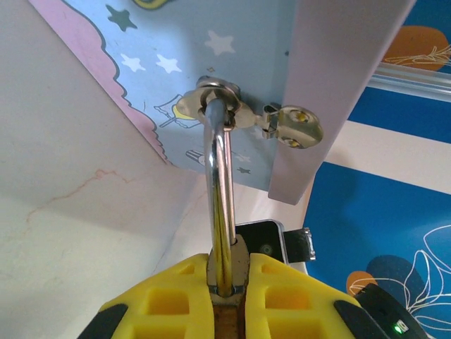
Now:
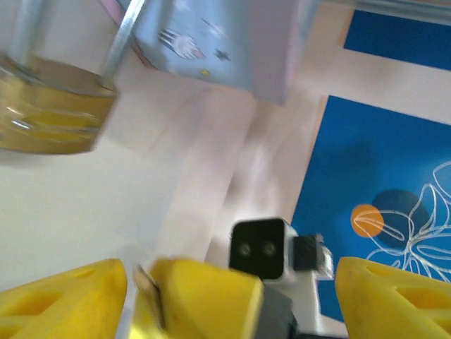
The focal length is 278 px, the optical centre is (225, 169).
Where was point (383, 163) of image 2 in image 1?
[375, 228]
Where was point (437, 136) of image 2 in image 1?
[424, 202]
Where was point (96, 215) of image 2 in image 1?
out of view
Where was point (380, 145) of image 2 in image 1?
[370, 211]
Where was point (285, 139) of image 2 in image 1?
[278, 204]
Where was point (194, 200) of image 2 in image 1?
hidden
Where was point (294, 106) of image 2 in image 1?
hidden
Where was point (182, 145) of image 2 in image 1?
hidden
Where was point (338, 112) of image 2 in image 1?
[329, 178]
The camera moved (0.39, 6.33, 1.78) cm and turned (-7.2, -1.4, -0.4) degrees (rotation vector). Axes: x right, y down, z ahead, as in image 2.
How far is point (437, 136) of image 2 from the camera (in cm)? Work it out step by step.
In image 1: (424, 202)
Lens distortion: small
Without the rotation = (424, 202) rotated by (7.2, 1.4, 0.4) degrees = (433, 169)
Disparity in y = 169 - 136 = 33 px
Pixels from centre = 169 - 169 = 0 px
Depth = (focal length * move down - pixels from centre * move ahead) / disparity = (278 * 6.33 - 0 * 1.78) / 33 = (1759.74 - 0) / 33 = 1759.74 / 33 = 53.3 cm
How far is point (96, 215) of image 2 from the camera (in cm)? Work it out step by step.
In image 1: out of view, so can't triangulate
Depth ~ 14.3 cm
